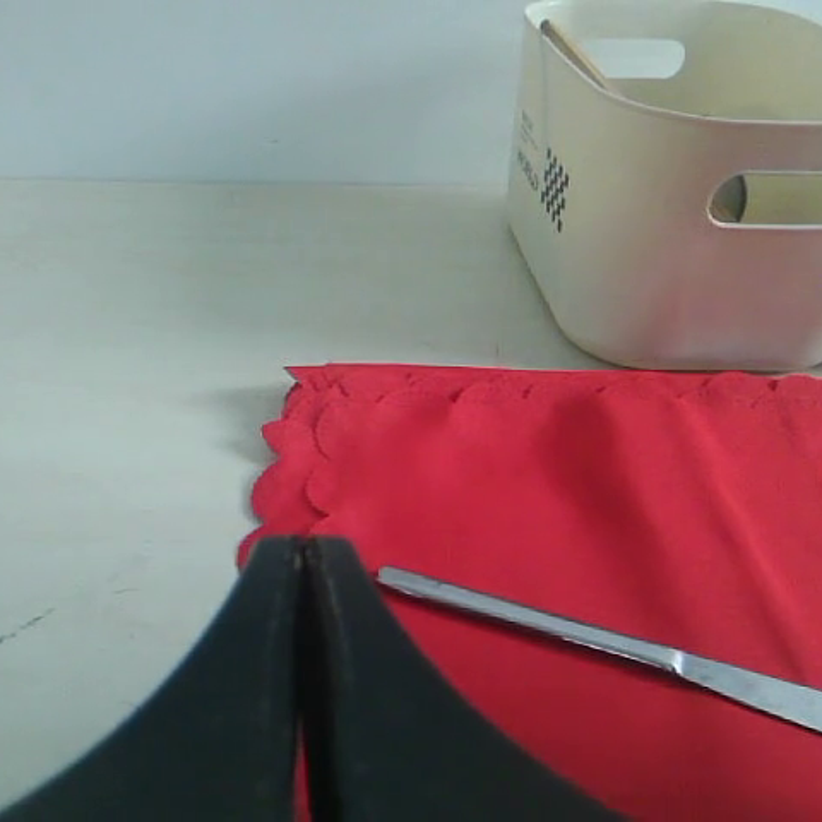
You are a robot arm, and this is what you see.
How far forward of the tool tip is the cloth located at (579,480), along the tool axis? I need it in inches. 9.0 inches or so.
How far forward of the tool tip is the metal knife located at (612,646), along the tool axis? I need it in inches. 5.9 inches or so.
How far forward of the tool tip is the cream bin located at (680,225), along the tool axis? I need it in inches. 11.0 inches or so.
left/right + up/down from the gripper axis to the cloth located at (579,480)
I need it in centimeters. Move 12.0 centimeters right and 10.2 centimeters down.
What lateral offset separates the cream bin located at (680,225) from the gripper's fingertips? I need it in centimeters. From here, 16.9 centimeters right.
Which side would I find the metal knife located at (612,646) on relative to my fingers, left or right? Right.
